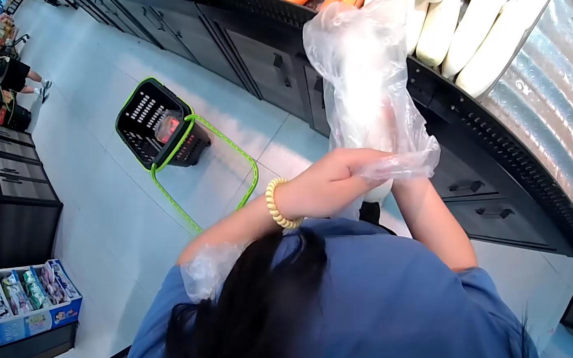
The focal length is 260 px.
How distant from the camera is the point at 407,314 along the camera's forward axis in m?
0.173

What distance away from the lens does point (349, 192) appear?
0.754 feet

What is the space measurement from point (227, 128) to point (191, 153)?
289mm

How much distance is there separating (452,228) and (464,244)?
1.50 inches

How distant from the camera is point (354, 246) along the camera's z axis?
0.263 metres

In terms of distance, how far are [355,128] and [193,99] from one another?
5.170 feet

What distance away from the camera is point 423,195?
0.322 metres

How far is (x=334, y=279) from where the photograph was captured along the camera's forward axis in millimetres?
212

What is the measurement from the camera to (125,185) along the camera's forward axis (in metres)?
1.600

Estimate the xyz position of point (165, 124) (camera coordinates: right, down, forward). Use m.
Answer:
(-0.757, -0.341, 1.434)

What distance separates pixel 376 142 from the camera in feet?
0.864

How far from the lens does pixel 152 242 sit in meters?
1.615

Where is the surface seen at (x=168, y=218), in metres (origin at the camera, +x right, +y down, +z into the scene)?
(-0.791, 0.258, 1.551)

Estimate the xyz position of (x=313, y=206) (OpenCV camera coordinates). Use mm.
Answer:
(25, 25, 236)

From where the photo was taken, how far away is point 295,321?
0.169 meters
